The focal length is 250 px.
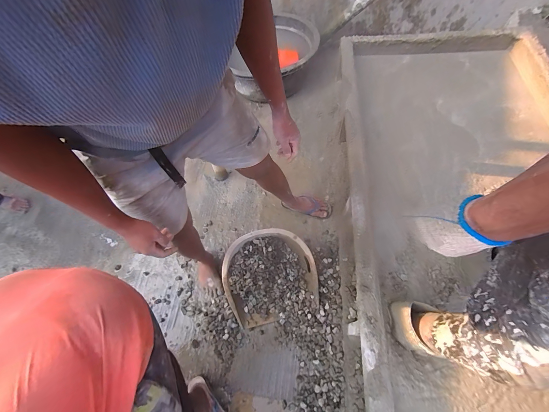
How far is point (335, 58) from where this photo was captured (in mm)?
1701

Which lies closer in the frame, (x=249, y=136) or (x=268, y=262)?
(x=249, y=136)

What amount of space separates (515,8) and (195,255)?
230.6 centimetres

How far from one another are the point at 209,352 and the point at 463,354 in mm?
935

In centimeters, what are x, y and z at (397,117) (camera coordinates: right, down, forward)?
(61.8, -44.7, 124.0)

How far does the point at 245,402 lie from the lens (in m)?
0.979

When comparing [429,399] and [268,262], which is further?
[268,262]

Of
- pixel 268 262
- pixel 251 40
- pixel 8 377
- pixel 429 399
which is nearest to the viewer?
pixel 8 377

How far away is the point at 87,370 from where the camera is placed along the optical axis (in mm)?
419

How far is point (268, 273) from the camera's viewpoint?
1132mm

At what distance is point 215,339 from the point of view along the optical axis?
109.7 centimetres

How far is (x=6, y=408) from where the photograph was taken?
13.80 inches

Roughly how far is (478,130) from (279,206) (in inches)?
39.13

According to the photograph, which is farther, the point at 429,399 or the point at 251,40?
the point at 429,399

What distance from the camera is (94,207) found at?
49.4 centimetres

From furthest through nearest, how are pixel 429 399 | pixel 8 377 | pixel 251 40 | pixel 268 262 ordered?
1. pixel 268 262
2. pixel 429 399
3. pixel 251 40
4. pixel 8 377

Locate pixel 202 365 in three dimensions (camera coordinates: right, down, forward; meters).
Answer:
(-0.307, 0.682, 1.052)

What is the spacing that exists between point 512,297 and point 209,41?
2.004ft

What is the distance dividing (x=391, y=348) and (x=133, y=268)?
3.863 feet

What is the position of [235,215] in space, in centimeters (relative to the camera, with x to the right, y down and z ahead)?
(-21.8, 5.0, 136.0)

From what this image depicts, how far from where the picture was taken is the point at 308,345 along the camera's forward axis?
1.036 meters

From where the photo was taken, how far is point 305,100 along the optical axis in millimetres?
1678

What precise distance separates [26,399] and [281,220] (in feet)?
3.456
